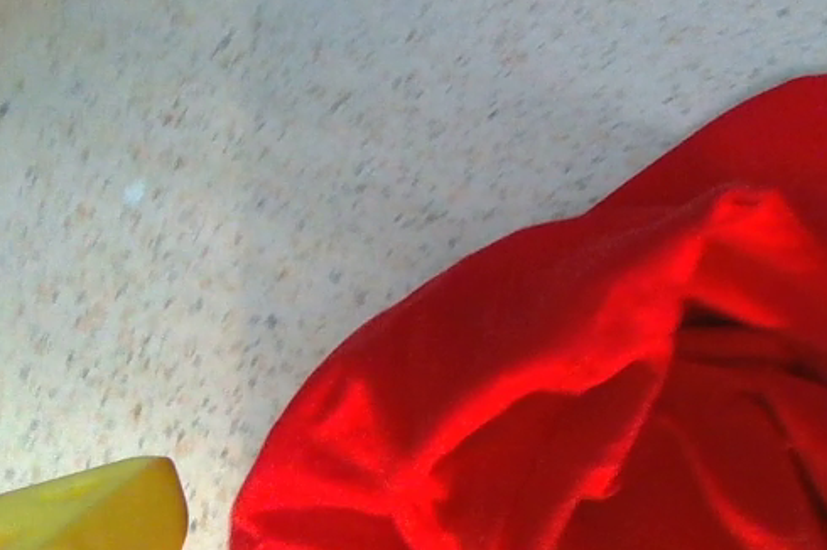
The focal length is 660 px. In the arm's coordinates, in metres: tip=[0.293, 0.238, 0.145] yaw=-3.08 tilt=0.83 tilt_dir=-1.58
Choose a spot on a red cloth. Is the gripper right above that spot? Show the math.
Red cloth: pixel (591, 442)
Spot straight below the gripper: (493, 494)
Error right in the picture ≈ 0.023 m
Error up in the picture ≈ 0.011 m
Picture right, in the arm's axes = (cos(yaw), sin(yaw)) = (cos(-3.08), sin(-3.08)) = (-0.998, -0.062)
Picture up, in the arm's axes = (-sin(yaw), cos(yaw)) = (0.062, -0.998)
Move = error right × picture right + error up × picture up = 0.023 × (-0.998, -0.062) + 0.011 × (0.062, -0.998) = (-0.022, -0.012) m
New position = tip + move = (0.293, 0.238) + (-0.022, -0.012) = (0.271, 0.226) m
Length of the move = √((-0.022)² + (-0.012)²) = 0.025 m
Lined up (within 0.02 m)? 0.025 ≥ 0.02, so no
